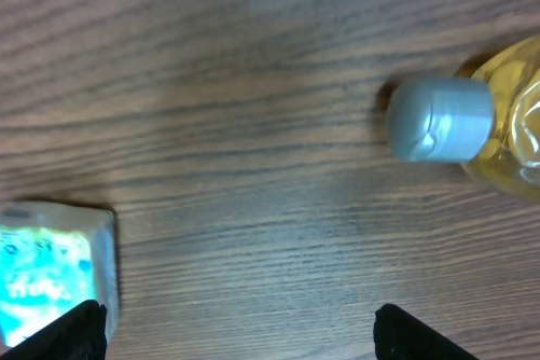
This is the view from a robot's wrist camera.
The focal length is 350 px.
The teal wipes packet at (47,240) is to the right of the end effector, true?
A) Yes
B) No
B) No
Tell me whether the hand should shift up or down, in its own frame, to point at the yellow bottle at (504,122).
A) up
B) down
A) up
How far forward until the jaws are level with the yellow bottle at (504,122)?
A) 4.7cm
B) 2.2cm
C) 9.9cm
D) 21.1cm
A) 4.7cm
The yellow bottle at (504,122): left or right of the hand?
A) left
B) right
B) right
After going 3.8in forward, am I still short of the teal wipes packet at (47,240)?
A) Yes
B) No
B) No
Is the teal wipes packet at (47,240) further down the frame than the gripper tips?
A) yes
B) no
B) no
